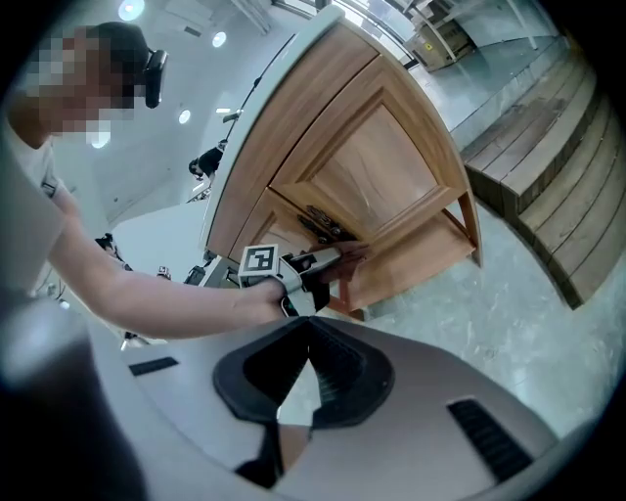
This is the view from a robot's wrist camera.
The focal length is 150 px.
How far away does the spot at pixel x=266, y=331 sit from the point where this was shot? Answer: Roughly 6.4 centimetres from the viewpoint.
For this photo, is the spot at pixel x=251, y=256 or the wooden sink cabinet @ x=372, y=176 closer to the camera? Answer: The nearer one is the wooden sink cabinet @ x=372, y=176.
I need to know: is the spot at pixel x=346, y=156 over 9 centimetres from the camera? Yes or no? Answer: yes
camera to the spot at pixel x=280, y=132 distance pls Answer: Looks like 16.7 centimetres.
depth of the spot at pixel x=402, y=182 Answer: Roughly 20.7 centimetres.
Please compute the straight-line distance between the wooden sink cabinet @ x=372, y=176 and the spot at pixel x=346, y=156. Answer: Best guess: 5.2 centimetres.
